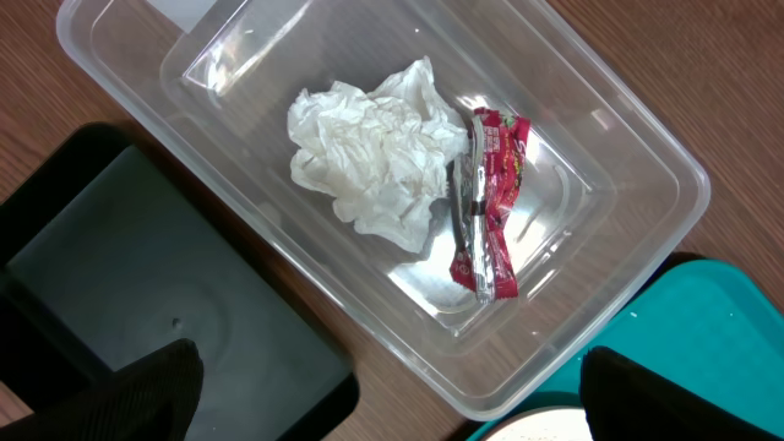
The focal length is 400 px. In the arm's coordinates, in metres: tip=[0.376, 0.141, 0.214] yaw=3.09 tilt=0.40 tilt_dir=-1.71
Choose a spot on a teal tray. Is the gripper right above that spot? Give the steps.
Teal tray: pixel (698, 330)
Where the gripper would land: (383, 248)
Offset right in the picture ≈ 0.260 m
Offset up in the picture ≈ -0.066 m
Picture right, in the arm's axes = (cos(yaw), sin(yaw)) = (cos(3.09), sin(3.09)) = (-0.999, 0.052)
Picture up, in the arm's axes = (-sin(yaw), cos(yaw)) = (-0.052, -0.999)
Move = offset right × picture right + offset up × picture up = 0.260 × (-0.999, 0.052) + (-0.066) × (-0.052, -0.999) = (-0.256, 0.079) m
New position = tip + move = (0.376, 0.141) + (-0.256, 0.079) = (0.120, 0.220) m
Distance to move = √((-0.256)² + 0.079²) = 0.268 m
Lined up (within 0.02 m)? 0.268 ≥ 0.02, so no
